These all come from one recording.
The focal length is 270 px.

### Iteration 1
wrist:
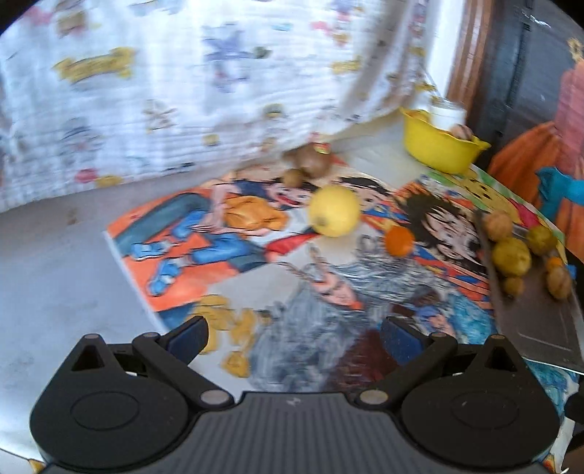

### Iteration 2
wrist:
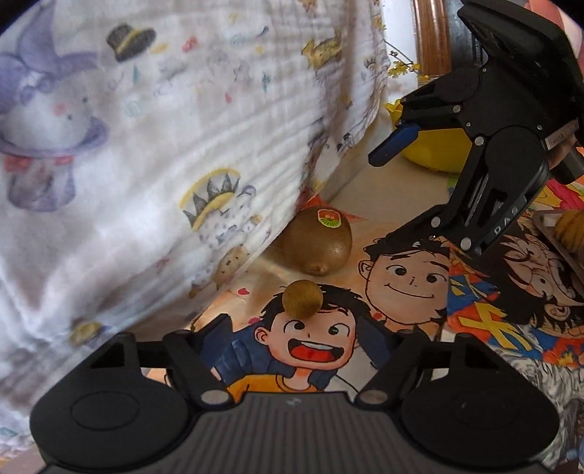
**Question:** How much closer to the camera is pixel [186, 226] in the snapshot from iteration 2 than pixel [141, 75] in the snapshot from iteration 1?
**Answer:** 2.5 inches

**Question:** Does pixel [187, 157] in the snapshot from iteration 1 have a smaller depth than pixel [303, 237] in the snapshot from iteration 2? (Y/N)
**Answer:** N

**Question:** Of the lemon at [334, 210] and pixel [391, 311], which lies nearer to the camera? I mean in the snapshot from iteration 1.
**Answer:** pixel [391, 311]

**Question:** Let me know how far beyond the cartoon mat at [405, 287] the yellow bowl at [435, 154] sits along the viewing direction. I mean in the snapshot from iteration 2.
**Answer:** about 5.9 inches

